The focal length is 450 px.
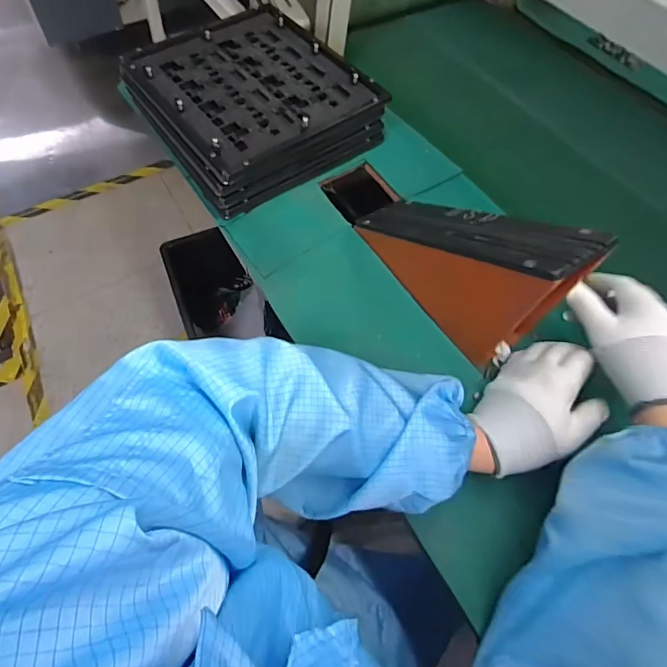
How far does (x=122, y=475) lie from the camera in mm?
198

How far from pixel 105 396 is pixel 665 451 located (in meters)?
0.400

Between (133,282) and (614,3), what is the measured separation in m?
1.241

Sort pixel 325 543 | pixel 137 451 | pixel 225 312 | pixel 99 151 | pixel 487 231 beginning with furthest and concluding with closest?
pixel 99 151 > pixel 225 312 > pixel 325 543 > pixel 487 231 > pixel 137 451

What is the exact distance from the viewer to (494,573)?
432mm

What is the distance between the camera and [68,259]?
1289 millimetres

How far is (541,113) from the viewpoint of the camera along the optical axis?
833 millimetres

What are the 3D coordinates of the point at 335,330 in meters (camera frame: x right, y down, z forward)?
(0.000, -0.006, 0.518)

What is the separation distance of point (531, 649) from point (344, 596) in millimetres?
222

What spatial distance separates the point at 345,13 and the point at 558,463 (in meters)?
0.657

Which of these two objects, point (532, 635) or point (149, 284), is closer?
point (532, 635)

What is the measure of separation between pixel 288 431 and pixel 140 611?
19.0 centimetres

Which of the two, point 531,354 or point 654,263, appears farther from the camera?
point 654,263

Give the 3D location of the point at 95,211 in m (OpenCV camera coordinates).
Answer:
(-0.789, -0.404, 1.362)

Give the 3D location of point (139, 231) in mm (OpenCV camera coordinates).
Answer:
(-627, -329, 1350)

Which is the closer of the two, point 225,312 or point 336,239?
point 336,239

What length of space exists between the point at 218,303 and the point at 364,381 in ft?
2.703

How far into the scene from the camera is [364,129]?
603 millimetres

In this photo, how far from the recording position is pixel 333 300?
1.725 ft

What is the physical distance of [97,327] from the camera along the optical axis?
123.6 cm

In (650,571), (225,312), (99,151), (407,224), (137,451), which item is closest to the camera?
(137,451)

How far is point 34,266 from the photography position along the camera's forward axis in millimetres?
1263

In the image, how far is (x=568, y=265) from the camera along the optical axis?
35.7 cm
